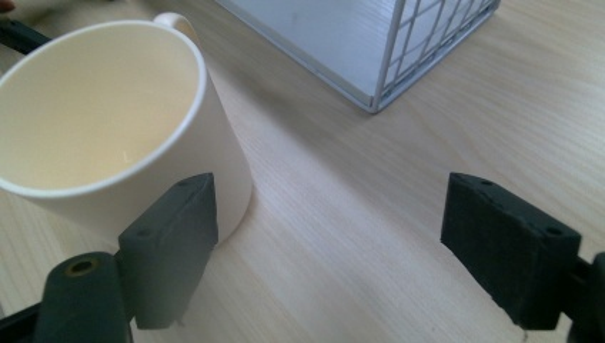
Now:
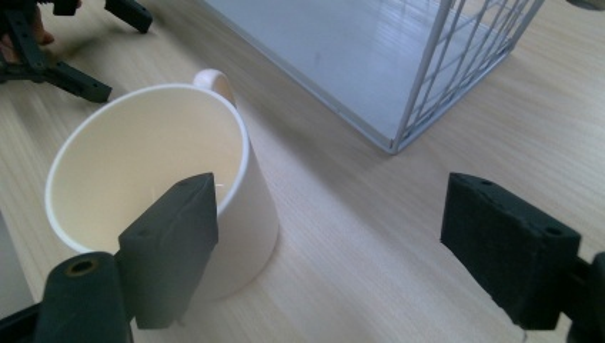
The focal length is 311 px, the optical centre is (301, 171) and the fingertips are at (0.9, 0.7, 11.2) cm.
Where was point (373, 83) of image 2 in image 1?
[352, 42]
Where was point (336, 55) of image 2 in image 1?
[314, 15]
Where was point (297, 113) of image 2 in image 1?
[274, 76]
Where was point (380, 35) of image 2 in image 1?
out of view
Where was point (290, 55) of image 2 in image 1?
[266, 15]
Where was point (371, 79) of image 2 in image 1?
[350, 38]
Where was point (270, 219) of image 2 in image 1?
[243, 181]
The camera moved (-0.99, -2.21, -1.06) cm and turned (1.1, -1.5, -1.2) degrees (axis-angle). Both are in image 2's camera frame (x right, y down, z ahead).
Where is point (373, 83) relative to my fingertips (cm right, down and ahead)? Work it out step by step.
In image 1: (352, 42)
Lens distortion: small
With the camera's turn undone = (352, 42) rotated by (-1.1, 1.5, 1.2) degrees = (363, 50)
Disparity in y = 50 − 83 = -33 px
Pixels from centre = 50 − 171 = -121 px
Depth = (focal length × move down − pixels from centre × move ahead) / disparity = (311 × (-2.21) − (-121) × (-1.06)) / (-33) = (-687.31 − 128.26) / (-33) = -815.57 / (-33) = 24.7 cm
Right of the camera = (x − centre x) × depth / focal length = (373 − 301) × 24.7 / 311 = 5.7 cm
Down from the camera = (y − centre y) × depth / focal length = (83 − 171) × 24.7 / 311 = -7.0 cm
From the fingertips = (right, down, depth) − fingertips = (5.7, -7.0, 24.7) − (0.9, 0.7, 11.2) = (4.8, -7.7, 13.5) cm
Between the fingers? no
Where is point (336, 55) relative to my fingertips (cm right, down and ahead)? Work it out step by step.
In image 1: (314, 15)
Lens distortion: small
With the camera's turn undone = (314, 15) rotated by (-1.1, 1.5, 1.2) degrees = (325, 23)
Disparity in y = 23 − 55 = -32 px
Pixels from centre = 23 − 171 = -148 px
Depth = (focal length × move down − pixels from centre × move ahead) / disparity = (311 × (-2.21) − (-148) × (-1.06)) / (-32) = (-687.31 − 156.88) / (-32) = -844.19 / (-32) = 26.4 cm
Right of the camera = (x − centre x) × depth / focal length = (336 − 301) × 26.4 / 311 = 3.0 cm
Down from the camera = (y − centre y) × depth / focal length = (55 − 171) × 26.4 / 311 = -9.8 cm
From the fingertips = (right, down, depth) − fingertips = (3.0, -9.8, 26.4) − (0.9, 0.7, 11.2) = (2.1, -10.5, 15.2) cm
Between the fingers? no
